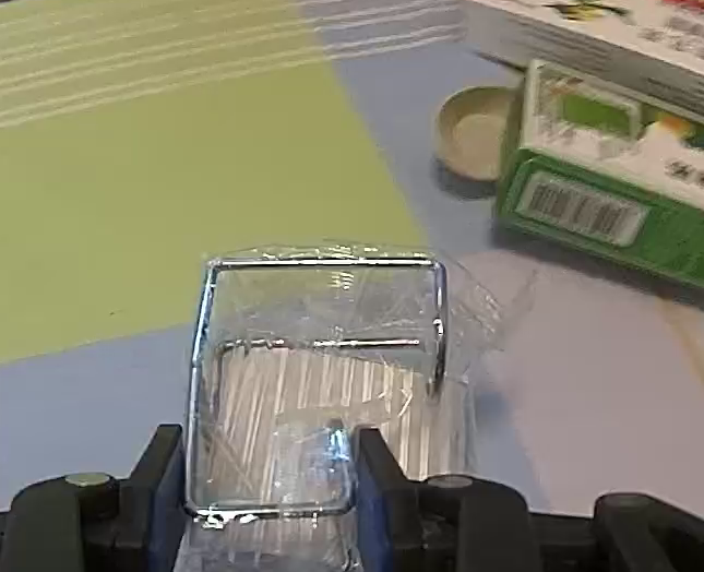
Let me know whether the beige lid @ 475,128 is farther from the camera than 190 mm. Yes
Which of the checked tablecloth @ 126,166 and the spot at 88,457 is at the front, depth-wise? The spot at 88,457
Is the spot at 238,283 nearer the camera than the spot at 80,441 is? Yes
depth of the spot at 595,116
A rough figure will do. 248 mm
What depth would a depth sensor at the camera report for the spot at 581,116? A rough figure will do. 246 mm
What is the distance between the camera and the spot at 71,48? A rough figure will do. 294 mm
